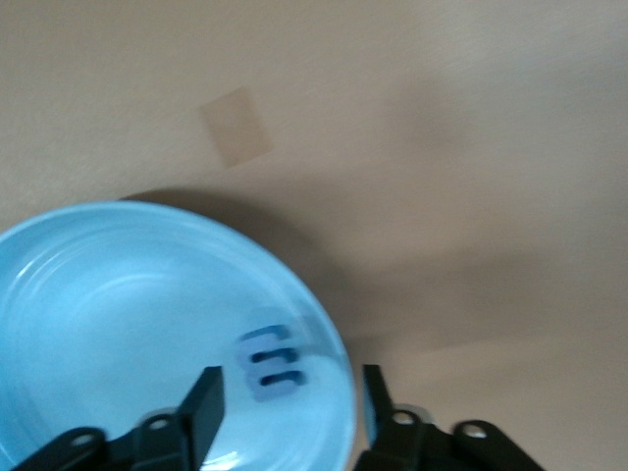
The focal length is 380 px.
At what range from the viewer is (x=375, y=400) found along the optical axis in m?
0.128

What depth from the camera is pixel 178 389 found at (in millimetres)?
199

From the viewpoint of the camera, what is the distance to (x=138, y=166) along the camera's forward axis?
0.177 metres

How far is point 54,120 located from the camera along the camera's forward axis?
173 mm

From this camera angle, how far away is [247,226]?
182mm

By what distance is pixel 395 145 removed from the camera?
170 millimetres

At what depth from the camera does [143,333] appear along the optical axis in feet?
0.630

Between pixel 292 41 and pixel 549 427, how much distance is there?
9.17 inches

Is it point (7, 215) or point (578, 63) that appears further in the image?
point (7, 215)

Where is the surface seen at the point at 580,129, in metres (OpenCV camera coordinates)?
(0.115, -0.049, 0.165)

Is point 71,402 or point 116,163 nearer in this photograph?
point 116,163

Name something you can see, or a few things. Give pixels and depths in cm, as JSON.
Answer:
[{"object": "blue plate", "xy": [108, 324], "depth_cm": 19.1}]

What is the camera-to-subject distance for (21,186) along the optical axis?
0.595 ft

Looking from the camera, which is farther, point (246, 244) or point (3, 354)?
point (3, 354)

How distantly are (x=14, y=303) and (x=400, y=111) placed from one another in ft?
0.667

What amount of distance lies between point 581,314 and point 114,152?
0.238m

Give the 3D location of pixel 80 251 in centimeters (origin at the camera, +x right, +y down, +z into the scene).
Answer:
(-11.1, 0.6, 17.8)

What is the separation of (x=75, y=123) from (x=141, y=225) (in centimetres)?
5.7
